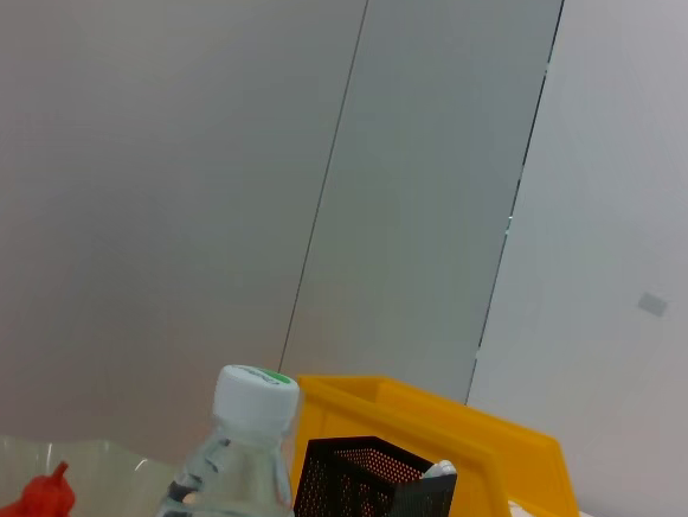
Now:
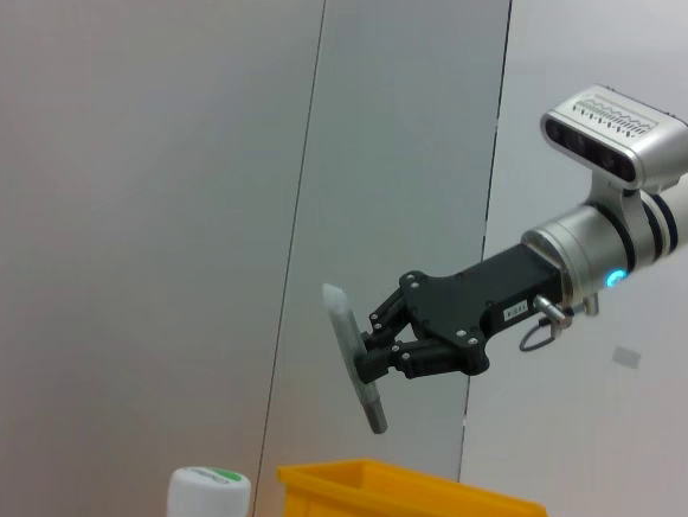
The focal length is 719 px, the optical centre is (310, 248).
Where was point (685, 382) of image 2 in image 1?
out of view
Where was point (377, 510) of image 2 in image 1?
[394, 426]
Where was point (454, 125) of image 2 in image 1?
[508, 47]
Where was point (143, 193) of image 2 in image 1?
[190, 85]
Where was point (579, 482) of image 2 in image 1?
[585, 420]
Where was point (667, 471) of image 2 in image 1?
[675, 419]
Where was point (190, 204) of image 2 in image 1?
[235, 102]
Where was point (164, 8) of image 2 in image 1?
out of view
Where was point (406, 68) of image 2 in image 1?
out of view
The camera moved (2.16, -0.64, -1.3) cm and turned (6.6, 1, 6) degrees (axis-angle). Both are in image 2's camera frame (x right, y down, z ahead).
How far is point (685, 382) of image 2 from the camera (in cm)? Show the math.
Same point in image 1: out of view, so can't triangulate
Estimated depth ≈ 85.3 cm
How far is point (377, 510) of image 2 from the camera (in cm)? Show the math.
Same point in image 1: (394, 426)
Lens distortion: small
With the camera's turn undone = (394, 426) rotated by (-6.6, -1, -6) degrees = (407, 507)
Parallax in x = 407 - 377 = 30 px
Pixels from centre = 407 - 310 = 97 px
Depth = (focal length × move right - pixels from centre × move ahead) / parallax = (719 × 2.16 - 97 × (-1.3)) / 30 = (1553.04 - (-126.1)) / 30 = 1679.14 / 30 = 56.0 cm
